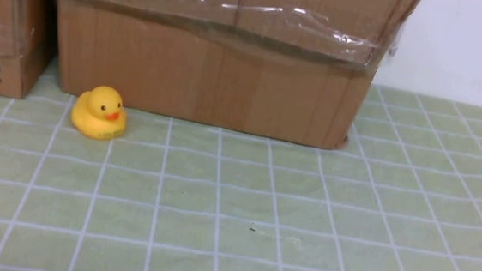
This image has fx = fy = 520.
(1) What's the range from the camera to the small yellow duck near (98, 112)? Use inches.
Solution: From the viewpoint of this photo, the small yellow duck near (98, 112) is 17.1 inches away.
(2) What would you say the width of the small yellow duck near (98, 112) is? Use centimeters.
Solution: The physical width of the small yellow duck near (98, 112) comes out to 4.7 centimeters.
